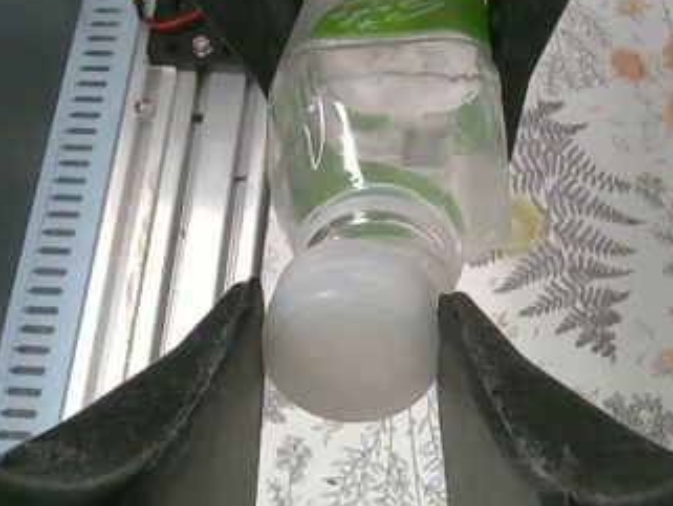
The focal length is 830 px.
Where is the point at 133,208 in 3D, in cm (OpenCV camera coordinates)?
(-11.5, -2.5, 47.1)

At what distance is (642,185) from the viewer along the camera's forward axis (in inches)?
18.24

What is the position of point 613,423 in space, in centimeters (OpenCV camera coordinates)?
(3.0, 1.8, 8.8)

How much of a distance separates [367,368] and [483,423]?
4.9cm

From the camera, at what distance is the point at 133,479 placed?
67 mm

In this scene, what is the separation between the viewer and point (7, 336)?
1.465 ft

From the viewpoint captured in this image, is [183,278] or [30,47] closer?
[183,278]

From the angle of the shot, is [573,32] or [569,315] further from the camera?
[573,32]

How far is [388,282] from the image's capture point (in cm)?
13.8

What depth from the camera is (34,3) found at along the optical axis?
528 millimetres

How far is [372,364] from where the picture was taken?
0.463 feet

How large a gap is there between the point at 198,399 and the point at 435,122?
0.318ft

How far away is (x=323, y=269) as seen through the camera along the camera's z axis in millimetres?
139

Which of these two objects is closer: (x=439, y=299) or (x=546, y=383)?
(x=546, y=383)

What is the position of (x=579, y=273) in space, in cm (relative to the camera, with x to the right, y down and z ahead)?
(13.3, 1.1, 44.6)

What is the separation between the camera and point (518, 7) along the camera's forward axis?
181 mm

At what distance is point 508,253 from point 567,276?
34mm

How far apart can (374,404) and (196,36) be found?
0.398 meters

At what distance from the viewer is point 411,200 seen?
16.5 cm

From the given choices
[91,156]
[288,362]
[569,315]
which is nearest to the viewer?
[288,362]

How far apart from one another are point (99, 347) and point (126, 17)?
213 mm

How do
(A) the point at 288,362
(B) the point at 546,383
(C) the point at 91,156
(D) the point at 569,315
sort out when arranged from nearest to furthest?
(B) the point at 546,383 < (A) the point at 288,362 < (D) the point at 569,315 < (C) the point at 91,156

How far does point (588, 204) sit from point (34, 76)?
1.118 ft
